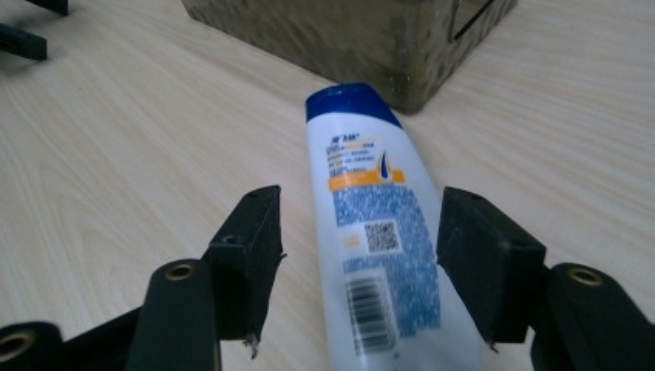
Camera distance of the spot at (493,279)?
~7.2 centimetres
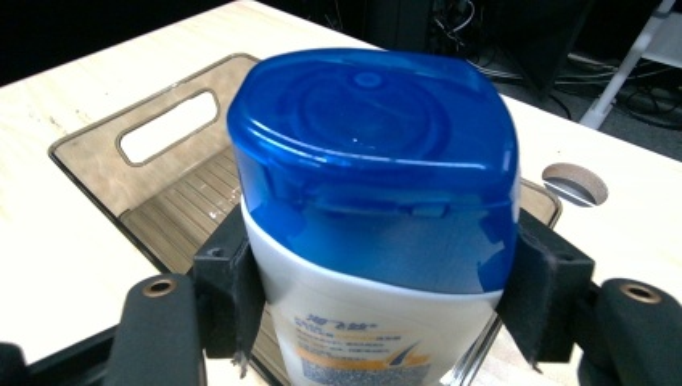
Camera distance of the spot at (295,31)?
~47.2 centimetres
